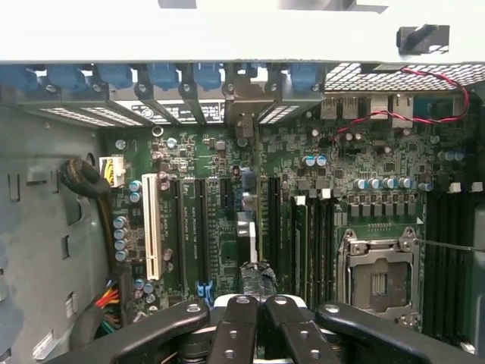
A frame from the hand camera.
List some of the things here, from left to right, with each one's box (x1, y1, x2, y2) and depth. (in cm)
1. black cable bundle: [60, 158, 116, 272], 18.3 cm
2. green motherboard: [105, 110, 476, 328], 25.5 cm
3. blue capacitor: [113, 216, 127, 229], 24.2 cm
4. blue capacitor: [114, 239, 127, 250], 24.3 cm
5. blue capacitor: [114, 228, 127, 240], 24.3 cm
6. blue capacitor: [115, 249, 128, 262], 24.4 cm
7. blue capacitor: [129, 180, 142, 192], 24.1 cm
8. blue capacitor: [129, 192, 142, 203], 24.1 cm
9. blue capacitor: [134, 278, 146, 290], 24.8 cm
10. white expansion slot: [142, 174, 162, 280], 23.7 cm
11. blue capacitor: [143, 281, 155, 294], 24.8 cm
12. black memory slot: [172, 180, 185, 286], 24.9 cm
13. black memory slot: [194, 179, 209, 284], 24.9 cm
14. black memory slot: [268, 177, 281, 276], 25.2 cm
15. blue capacitor: [302, 155, 316, 167], 24.8 cm
16. blue capacitor: [316, 155, 327, 167], 24.9 cm
17. black memory slot: [322, 202, 334, 302], 25.4 cm
18. black memory slot: [422, 192, 439, 337], 27.3 cm
19. black memory slot: [442, 193, 462, 342], 26.3 cm

